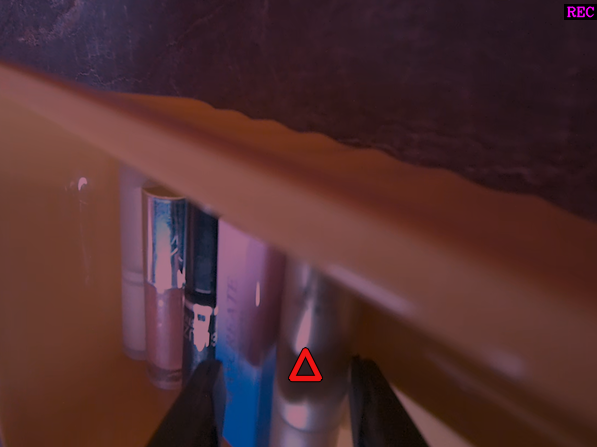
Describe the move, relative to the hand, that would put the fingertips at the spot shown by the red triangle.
Looks like 0.006m right, 0.008m up and 0.000m back.
